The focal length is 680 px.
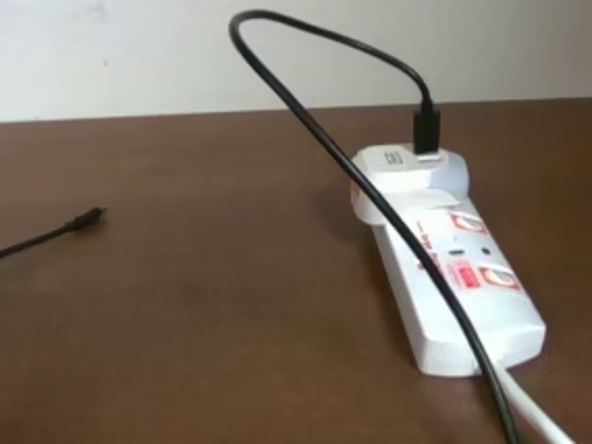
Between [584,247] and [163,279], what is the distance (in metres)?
0.265

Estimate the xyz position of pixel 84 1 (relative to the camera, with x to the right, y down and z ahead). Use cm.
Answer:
(-17.8, -18.6, 55.4)

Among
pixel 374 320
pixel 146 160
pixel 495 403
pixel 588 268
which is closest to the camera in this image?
pixel 495 403

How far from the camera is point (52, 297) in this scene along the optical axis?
1.279ft

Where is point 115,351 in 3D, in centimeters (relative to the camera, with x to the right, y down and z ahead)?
(-9.4, 6.7, 35.3)

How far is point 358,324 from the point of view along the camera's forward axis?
36.9 cm

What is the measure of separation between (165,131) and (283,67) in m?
0.121

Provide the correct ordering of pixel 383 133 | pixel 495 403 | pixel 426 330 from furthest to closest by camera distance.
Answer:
pixel 383 133, pixel 426 330, pixel 495 403

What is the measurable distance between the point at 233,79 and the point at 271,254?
236 mm

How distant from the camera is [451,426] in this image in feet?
1.022

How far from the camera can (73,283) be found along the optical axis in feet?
1.317

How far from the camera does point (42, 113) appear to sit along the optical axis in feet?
1.986

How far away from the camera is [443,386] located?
331mm

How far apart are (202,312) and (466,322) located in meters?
0.147

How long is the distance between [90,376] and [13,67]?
35.4 cm

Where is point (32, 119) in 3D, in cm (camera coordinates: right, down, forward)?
(-24.1, -9.4, 60.8)

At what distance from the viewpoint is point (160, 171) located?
1.711ft

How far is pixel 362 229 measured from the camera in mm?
450

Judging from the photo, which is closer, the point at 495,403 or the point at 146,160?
the point at 495,403

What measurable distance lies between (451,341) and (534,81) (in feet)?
1.266

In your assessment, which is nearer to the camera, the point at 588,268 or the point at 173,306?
the point at 173,306

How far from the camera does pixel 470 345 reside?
30.4cm

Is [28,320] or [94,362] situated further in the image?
[28,320]
